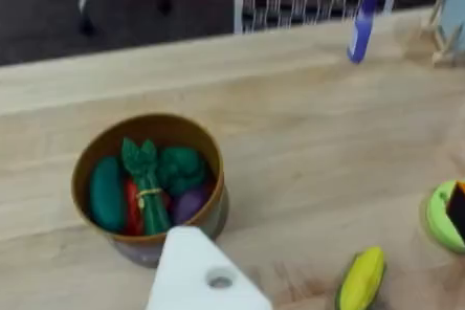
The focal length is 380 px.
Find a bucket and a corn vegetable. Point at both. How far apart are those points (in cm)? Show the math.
Bucket: pixel (149, 183), depth ≈ 39.7 cm
Corn vegetable: pixel (360, 282), depth ≈ 40.0 cm
Offset in the image plane ≈ 24.4 cm
Depth offset = 40.0 − 39.7 = 0.3 cm
Straight-line distance = √(offset in the image plane² + depth offset²) = √(24.4² + 0.3²) = 24.4 cm
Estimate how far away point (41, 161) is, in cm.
50.9
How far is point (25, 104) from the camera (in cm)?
56.4
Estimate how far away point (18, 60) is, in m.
1.918
